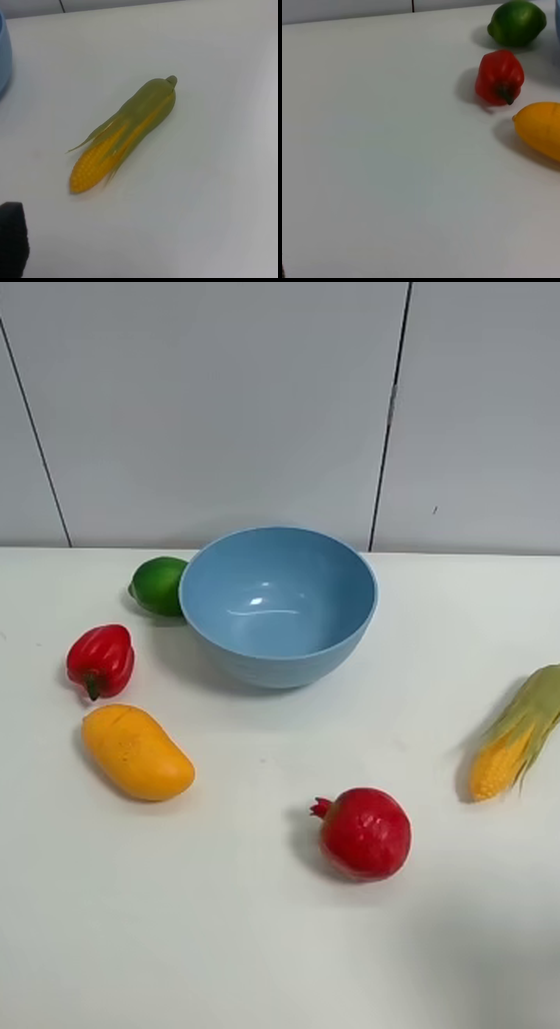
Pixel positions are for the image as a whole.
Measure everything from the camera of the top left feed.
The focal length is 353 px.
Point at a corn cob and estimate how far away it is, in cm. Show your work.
Position in the image: (120, 135)
Opposite edges: (69, 182), (174, 89)
Span in pixels = sqrt((174 - 69)**2 + (182 - 89)**2) = 140 px
Physical span ~ 17.3 cm
Distance = focal length * physical span / span in pixels = 353 * 17.3 / 140 = 43.6 cm
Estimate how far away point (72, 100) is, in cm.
50.8
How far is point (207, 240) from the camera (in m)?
0.365
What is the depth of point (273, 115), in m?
0.462
